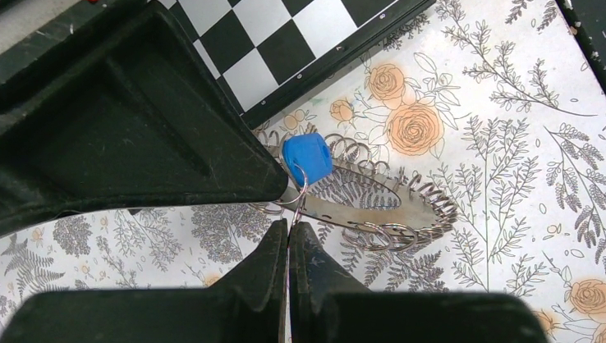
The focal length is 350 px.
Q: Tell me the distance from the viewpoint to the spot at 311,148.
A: Its depth is about 15.4cm.
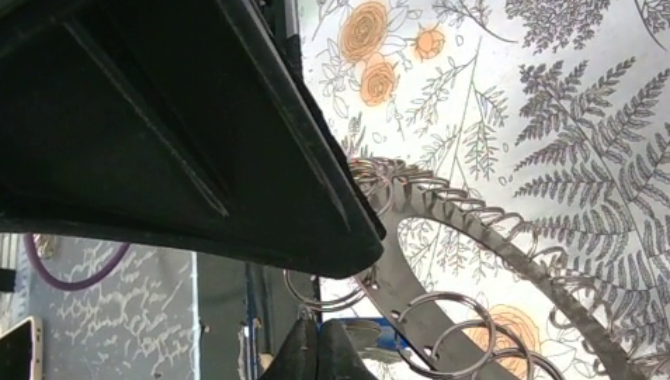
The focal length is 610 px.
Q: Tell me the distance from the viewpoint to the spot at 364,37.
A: Its depth is about 39.3cm.
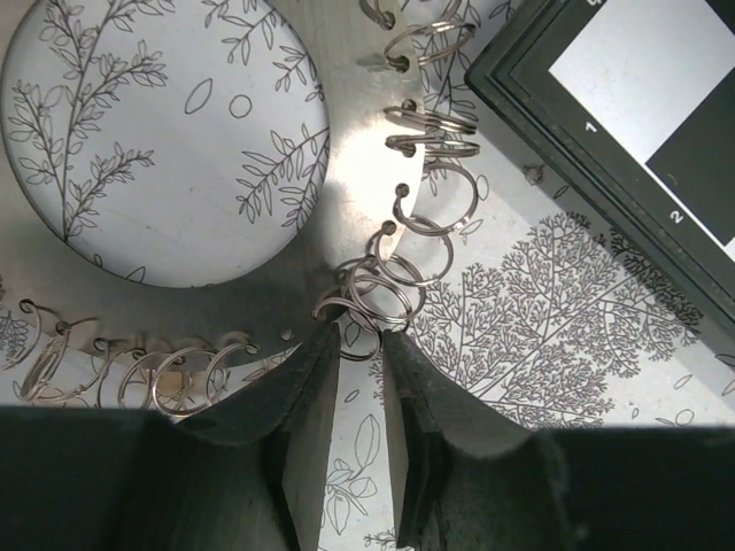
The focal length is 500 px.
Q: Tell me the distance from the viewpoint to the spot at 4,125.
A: Its depth is about 13.1cm.
